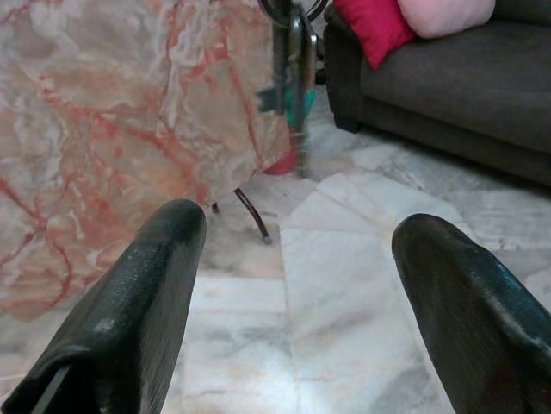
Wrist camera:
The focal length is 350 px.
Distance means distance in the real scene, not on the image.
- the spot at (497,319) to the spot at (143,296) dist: 6.2cm
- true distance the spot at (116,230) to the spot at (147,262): 82.1cm
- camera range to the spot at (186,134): 84.6cm
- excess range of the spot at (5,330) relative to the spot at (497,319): 91.9cm
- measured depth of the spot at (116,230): 80.9cm
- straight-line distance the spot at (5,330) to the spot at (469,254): 126.2cm
